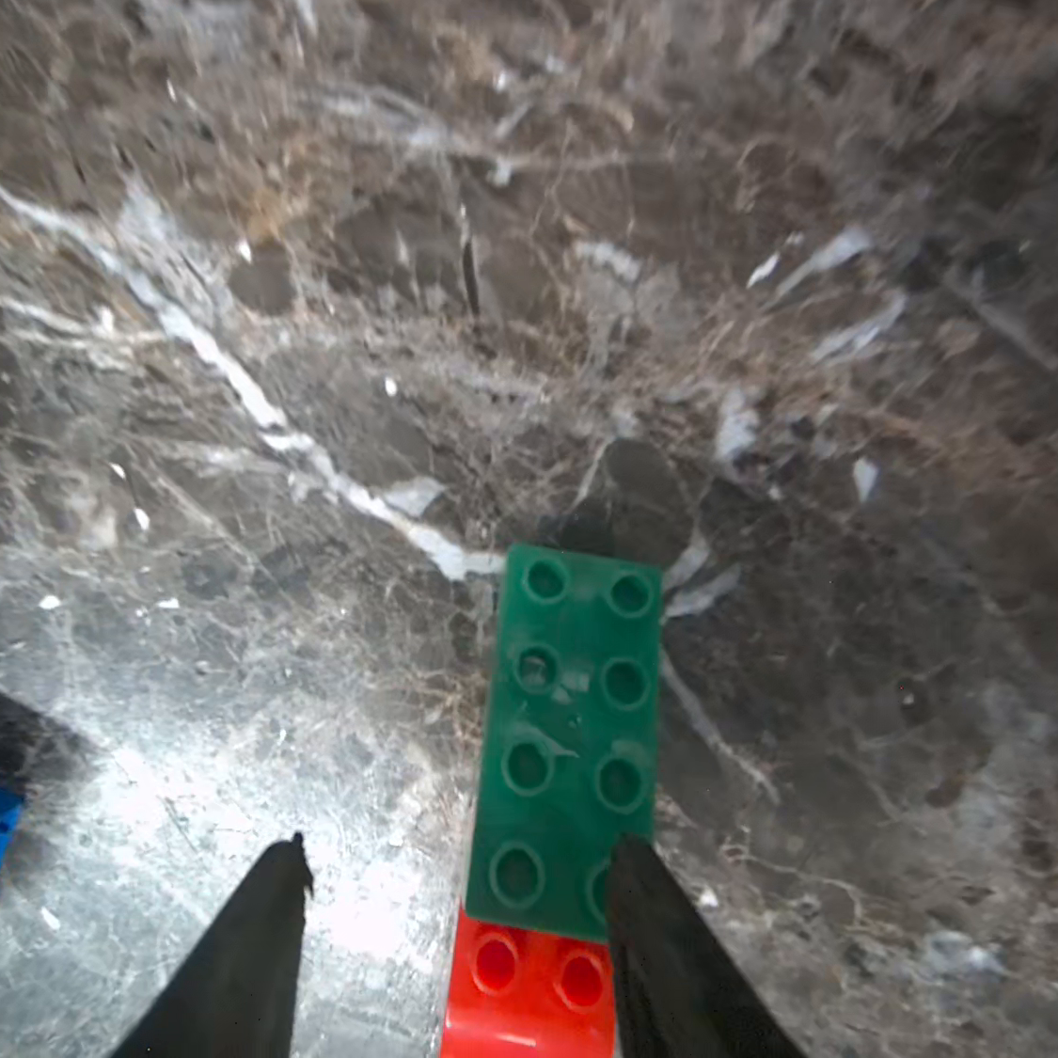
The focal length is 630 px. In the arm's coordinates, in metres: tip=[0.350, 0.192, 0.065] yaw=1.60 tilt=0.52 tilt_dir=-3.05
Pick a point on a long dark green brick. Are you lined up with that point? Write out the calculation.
Long dark green brick: pixel (574, 740)
Going straight down, the gripper lands at: (457, 754)
Error right in the image ≈ 0.021 m
Error up in the image ≈ 0.012 m
Image right, in the arm's axes = (cos(yaw), sin(yaw)) = (cos(1.60), sin(1.60)) = (-0.029, 1.000)
Image up, in the arm's axes = (-sin(yaw), cos(yaw)) = (-1.000, -0.029)
Move = error right × image right + error up × image up = 0.021 × (-0.029, 1.000) + 0.012 × (-1.000, -0.029) = (-0.013, 0.021) m
New position = tip + move = (0.350, 0.192) + (-0.013, 0.021) = (0.337, 0.213) m
Distance to move = √((-0.013)² + 0.021²) = 0.025 m
Lined up (within 0.02 m)? 0.025 ≥ 0.02, so no
